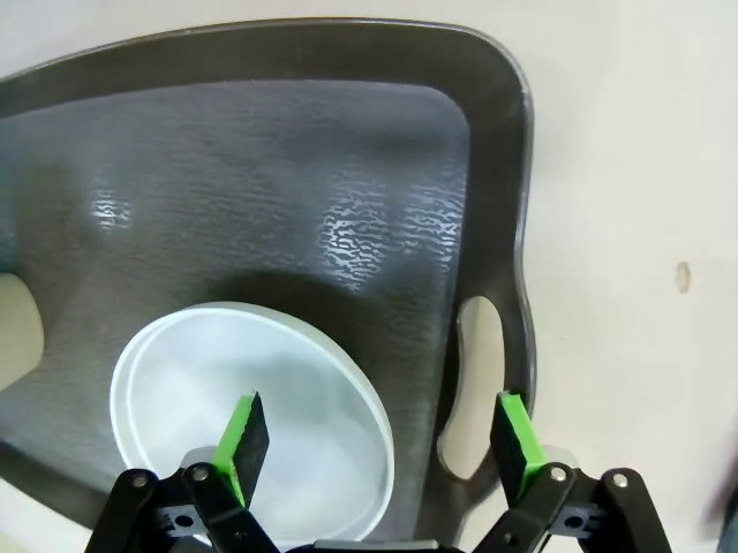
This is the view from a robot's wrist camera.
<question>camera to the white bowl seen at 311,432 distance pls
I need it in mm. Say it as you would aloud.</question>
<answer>one hundred sixty-five millimetres</answer>
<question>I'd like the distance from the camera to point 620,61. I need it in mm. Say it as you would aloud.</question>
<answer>one hundred fifty millimetres</answer>
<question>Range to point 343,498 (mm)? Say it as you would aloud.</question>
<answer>one hundred sixty millimetres</answer>
